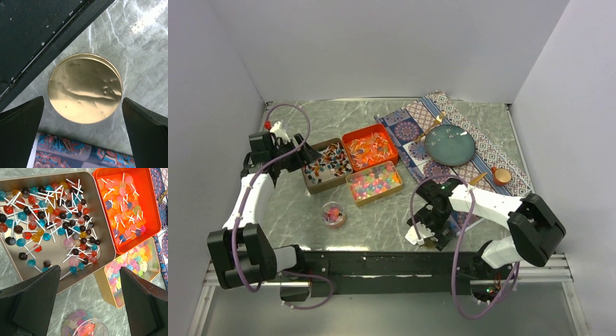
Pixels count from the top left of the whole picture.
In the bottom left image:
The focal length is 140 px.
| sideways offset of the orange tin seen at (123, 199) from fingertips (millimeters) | 80 to the right |
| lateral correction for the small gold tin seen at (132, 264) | right |
